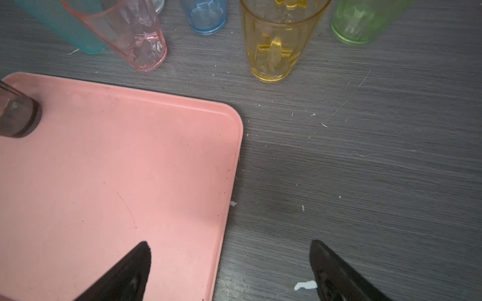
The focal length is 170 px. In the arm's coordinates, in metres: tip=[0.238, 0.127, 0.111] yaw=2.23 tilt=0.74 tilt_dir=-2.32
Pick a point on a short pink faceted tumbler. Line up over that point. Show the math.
Short pink faceted tumbler: at (122, 21)
Spot straight below the gripper: (242, 223)
Error right in the image ≈ -0.118 m
Error up in the image ≈ 0.197 m
Image right, in the arm's axes = (cos(yaw), sin(yaw)) = (cos(2.23), sin(2.23)) = (-0.612, 0.790)
Image up, in the arm's axes = (-sin(yaw), cos(yaw)) = (-0.790, -0.612)
Move = error right × image right + error up × image up = -0.118 × (-0.612, 0.790) + 0.197 × (-0.790, -0.612) = (-0.083, -0.214) m
Target = tip + move = (0.238, 0.127) + (-0.083, -0.214) = (0.155, -0.087) m
Distance to move = √((-0.083)² + (-0.214)²) = 0.230 m
Lined up before moving (within 0.02 m)? 0.230 ≥ 0.02, so no
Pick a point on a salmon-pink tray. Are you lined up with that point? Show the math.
Salmon-pink tray: at (119, 174)
Spot straight below the gripper: (242, 223)
Error right in the image ≈ -0.156 m
Error up in the image ≈ 0.054 m
Image right, in the arm's axes = (cos(yaw), sin(yaw)) = (cos(2.23), sin(2.23)) = (-0.612, 0.790)
Image up, in the arm's axes = (-sin(yaw), cos(yaw)) = (-0.790, -0.612)
Move = error right × image right + error up × image up = -0.156 × (-0.612, 0.790) + 0.054 × (-0.790, -0.612) = (0.053, -0.156) m
Target = tip + move = (0.238, 0.127) + (0.053, -0.156) = (0.291, -0.029) m
Distance to move = √(0.053² + (-0.156)²) = 0.165 m
Lined up (within 0.02 m)? 0.165 ≥ 0.02, so no
